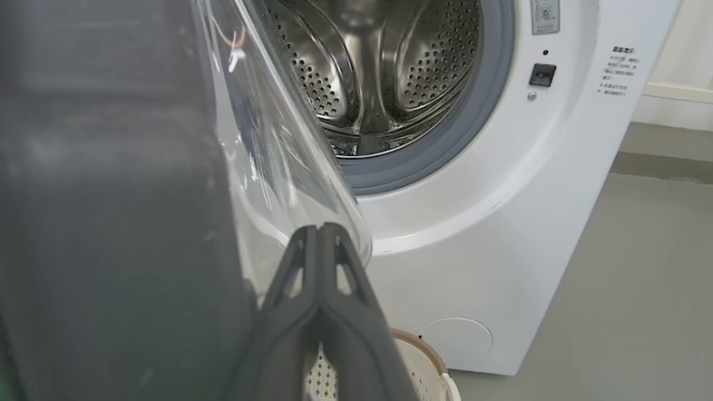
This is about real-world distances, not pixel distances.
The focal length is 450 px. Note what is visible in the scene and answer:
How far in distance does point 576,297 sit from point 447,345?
35.3cm

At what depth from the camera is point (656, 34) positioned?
396 mm

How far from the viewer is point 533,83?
1.458ft

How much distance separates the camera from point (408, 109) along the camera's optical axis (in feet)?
2.65

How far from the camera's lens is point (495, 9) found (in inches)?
15.97

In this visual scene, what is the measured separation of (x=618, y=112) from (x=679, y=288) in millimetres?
648

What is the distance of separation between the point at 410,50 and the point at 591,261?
0.57 meters

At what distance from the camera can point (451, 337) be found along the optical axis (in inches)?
25.02

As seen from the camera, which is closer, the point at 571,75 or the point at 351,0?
the point at 571,75

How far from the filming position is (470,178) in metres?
0.51

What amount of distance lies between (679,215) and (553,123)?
2.977ft

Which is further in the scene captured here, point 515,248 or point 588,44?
point 515,248

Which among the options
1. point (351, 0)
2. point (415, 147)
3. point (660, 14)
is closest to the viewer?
point (660, 14)

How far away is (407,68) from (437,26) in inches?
3.40

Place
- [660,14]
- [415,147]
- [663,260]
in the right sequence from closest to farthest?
[660,14]
[415,147]
[663,260]

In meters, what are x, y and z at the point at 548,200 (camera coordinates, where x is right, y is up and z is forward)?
(0.209, -0.001, 0.500)

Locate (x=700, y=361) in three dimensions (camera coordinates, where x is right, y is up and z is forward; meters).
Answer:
(0.557, -0.261, 0.760)

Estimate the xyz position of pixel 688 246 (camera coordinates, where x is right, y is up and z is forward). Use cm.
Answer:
(73.6, -10.2, 102.7)

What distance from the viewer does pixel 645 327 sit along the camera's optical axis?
811mm

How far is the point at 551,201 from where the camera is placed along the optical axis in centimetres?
50.1

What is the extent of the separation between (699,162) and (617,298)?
0.71 metres

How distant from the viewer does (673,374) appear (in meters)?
0.73
